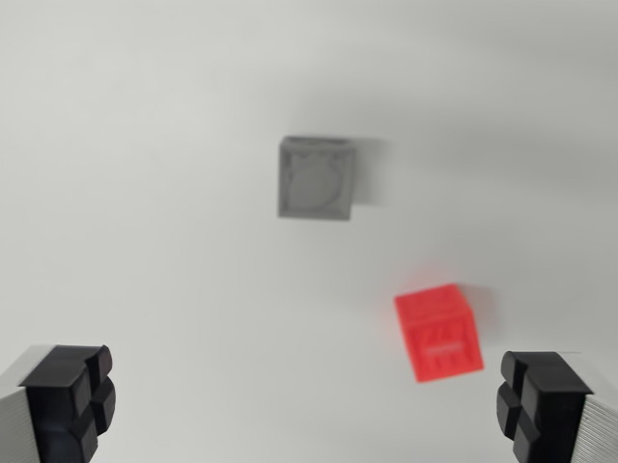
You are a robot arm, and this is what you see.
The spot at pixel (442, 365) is 54 mm above the table.
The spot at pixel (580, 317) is 0 mm above the table.
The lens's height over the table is 398 mm.
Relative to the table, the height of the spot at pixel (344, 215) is 52 mm.
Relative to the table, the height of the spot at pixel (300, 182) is 52 mm.
